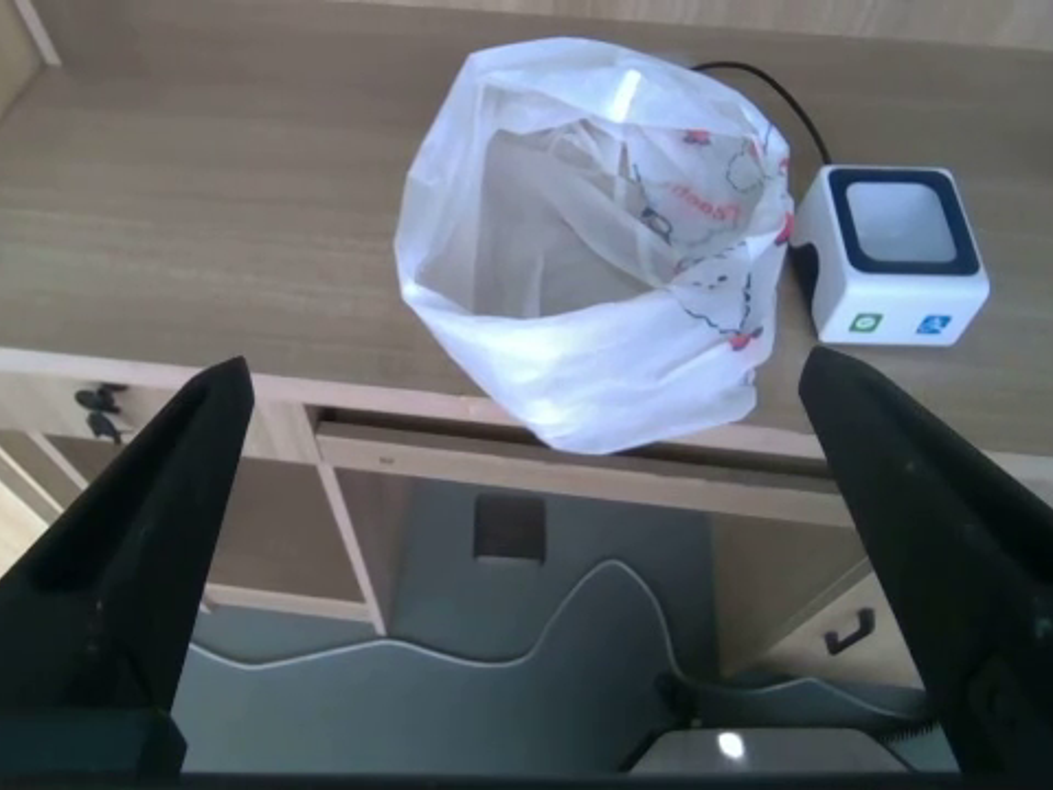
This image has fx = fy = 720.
The white plastic shopping bag seen at 599,242 is approximately 249 millimeters in width.
The nearer to the camera, of the white plastic shopping bag seen at 599,242 and the white barcode scanner seen at 896,251, is the white barcode scanner.
As the crow flies, the white barcode scanner seen at 896,251 to the white plastic shopping bag seen at 599,242 is 194 millimeters.
